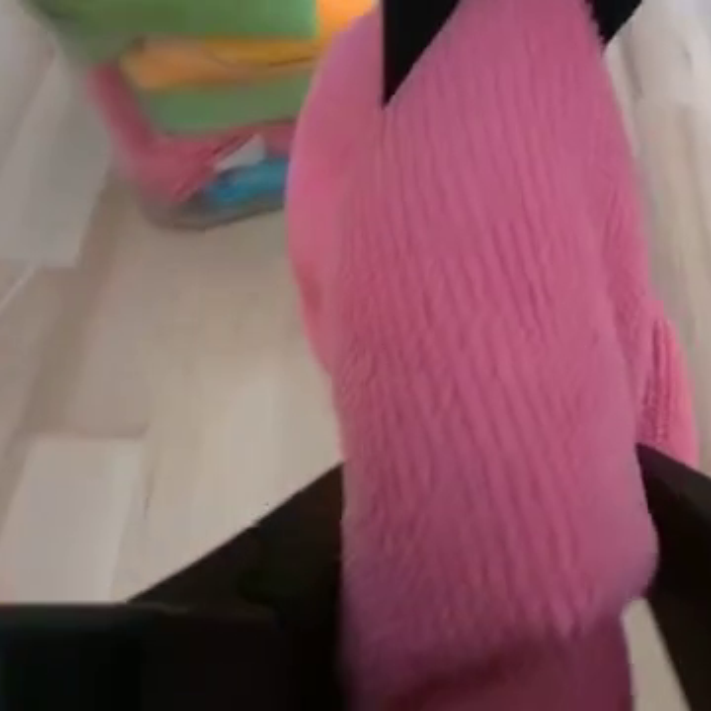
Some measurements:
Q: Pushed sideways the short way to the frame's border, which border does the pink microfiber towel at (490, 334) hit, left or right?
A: right
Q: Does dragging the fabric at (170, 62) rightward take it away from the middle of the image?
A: no
